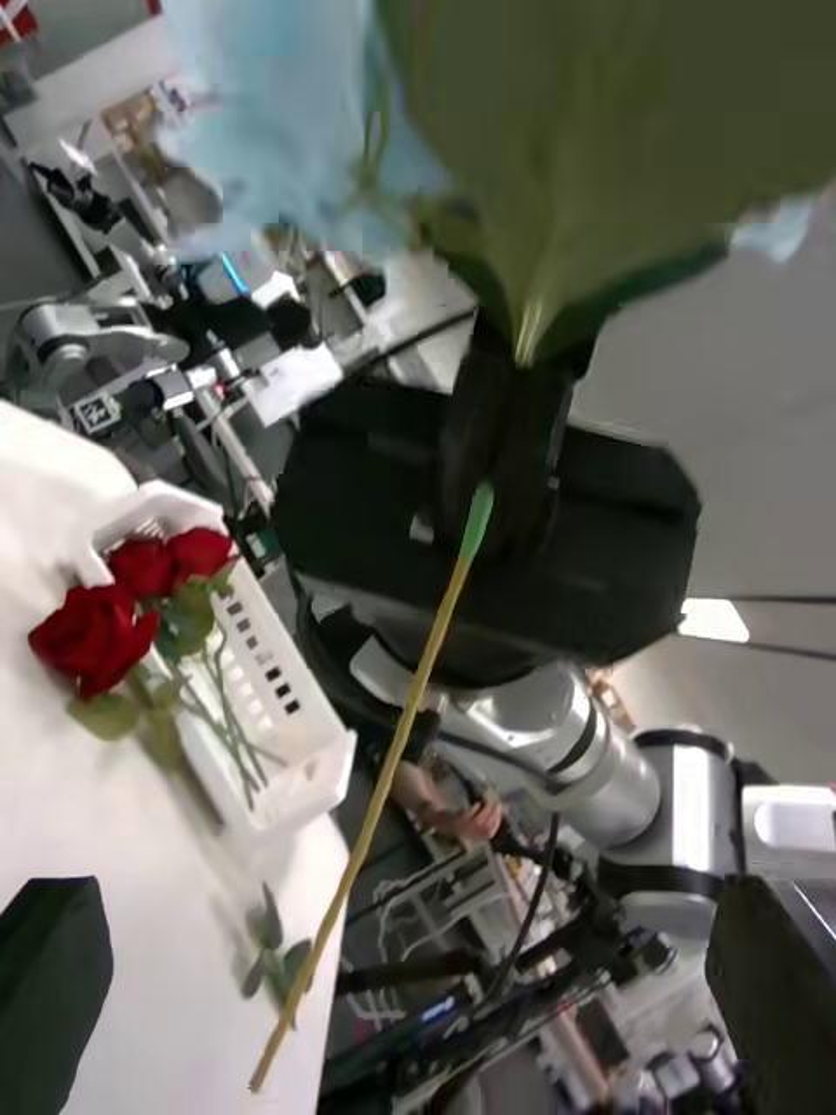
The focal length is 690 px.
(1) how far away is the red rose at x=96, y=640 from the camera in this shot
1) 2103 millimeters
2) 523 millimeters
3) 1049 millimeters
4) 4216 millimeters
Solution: 2
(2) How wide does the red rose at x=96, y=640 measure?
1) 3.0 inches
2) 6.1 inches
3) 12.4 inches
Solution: 1
